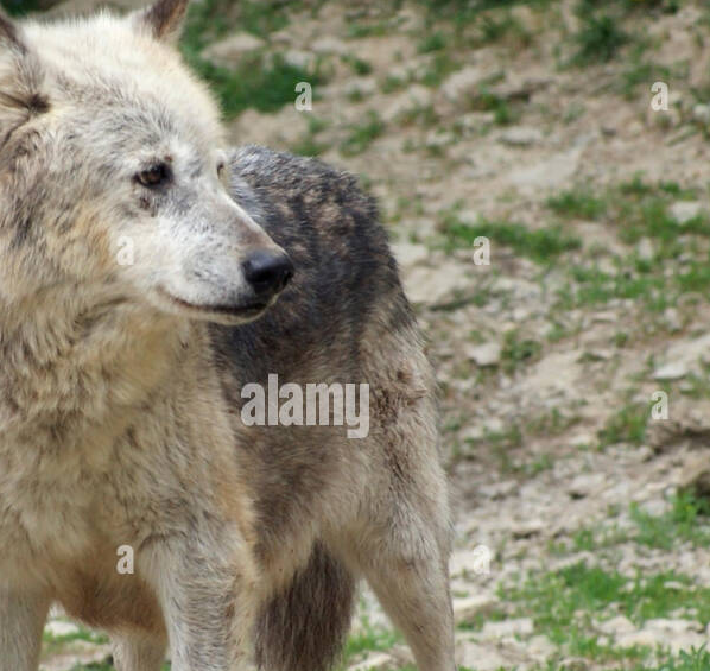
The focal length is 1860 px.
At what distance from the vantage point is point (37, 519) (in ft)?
15.7

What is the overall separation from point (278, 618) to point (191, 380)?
4.30 feet

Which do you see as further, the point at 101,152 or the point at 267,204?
the point at 267,204

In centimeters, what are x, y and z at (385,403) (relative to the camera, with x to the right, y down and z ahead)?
(9, 21, 584)

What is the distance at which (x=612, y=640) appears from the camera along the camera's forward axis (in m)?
8.17

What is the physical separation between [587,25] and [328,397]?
8896 mm

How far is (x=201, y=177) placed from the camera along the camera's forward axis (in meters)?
4.78

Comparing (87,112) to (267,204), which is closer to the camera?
(87,112)

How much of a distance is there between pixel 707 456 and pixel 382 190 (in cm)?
403

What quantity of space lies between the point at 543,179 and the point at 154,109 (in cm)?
834

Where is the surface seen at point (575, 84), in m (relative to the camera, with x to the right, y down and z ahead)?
(1.60, -1.81, 13.75)

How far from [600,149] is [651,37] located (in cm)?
115

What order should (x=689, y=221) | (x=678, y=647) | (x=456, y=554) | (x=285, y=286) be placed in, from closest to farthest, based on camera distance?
1. (x=285, y=286)
2. (x=678, y=647)
3. (x=456, y=554)
4. (x=689, y=221)

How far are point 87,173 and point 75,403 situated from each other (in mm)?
583

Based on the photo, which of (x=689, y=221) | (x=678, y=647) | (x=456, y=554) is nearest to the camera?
(x=678, y=647)

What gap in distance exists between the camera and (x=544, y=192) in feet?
42.1

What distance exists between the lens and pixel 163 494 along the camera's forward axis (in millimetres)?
4846

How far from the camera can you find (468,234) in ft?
40.8

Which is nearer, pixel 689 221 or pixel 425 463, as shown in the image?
pixel 425 463

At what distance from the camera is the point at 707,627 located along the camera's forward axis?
8.27 meters

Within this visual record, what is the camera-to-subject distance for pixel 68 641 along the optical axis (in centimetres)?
910

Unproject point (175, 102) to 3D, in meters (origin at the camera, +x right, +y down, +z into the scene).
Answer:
(-0.47, -0.61, 4.90)

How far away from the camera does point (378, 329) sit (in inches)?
233
